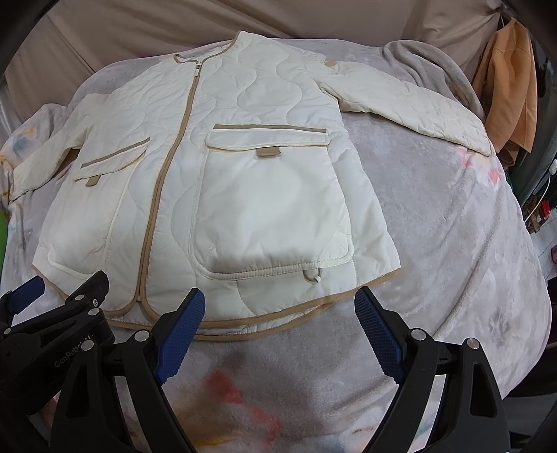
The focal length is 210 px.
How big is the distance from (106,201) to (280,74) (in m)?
0.334

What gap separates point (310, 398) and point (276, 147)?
255 millimetres

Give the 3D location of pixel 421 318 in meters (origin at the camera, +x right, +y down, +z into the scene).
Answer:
(0.143, 0.084, 0.173)

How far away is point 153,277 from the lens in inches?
6.85

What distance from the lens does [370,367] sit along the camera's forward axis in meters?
0.155

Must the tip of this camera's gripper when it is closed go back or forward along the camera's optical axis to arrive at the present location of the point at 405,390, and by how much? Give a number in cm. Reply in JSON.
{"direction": "back", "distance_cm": 8.5}

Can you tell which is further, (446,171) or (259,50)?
(259,50)

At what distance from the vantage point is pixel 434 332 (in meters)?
0.165

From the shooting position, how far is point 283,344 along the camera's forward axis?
16.7cm

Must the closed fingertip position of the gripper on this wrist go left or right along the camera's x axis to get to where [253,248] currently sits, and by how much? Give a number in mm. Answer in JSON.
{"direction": "left", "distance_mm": 23}

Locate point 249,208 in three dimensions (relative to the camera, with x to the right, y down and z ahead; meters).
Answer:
(-0.027, -0.024, 0.193)

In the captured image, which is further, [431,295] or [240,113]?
[240,113]

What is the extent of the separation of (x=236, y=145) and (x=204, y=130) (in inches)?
2.74

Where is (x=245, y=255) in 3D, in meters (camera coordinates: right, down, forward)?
(-0.028, 0.017, 0.175)

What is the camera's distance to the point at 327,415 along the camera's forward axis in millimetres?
135

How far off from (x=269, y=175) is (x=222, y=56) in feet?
1.135

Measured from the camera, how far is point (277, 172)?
0.212 m

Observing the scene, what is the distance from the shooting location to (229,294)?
0.169 m

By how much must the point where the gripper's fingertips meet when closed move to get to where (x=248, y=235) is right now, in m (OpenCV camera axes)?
(-0.028, -0.036, 0.052)

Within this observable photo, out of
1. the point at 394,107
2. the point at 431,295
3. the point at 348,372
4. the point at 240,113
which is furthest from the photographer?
the point at 394,107

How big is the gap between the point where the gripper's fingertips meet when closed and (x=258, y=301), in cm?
4.6

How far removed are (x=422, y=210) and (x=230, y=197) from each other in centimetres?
23.6

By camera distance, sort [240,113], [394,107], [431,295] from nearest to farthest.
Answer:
[431,295], [240,113], [394,107]

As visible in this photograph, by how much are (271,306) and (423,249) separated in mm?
183

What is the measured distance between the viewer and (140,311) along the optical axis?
0.163m

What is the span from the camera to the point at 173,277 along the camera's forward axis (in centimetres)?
17.4
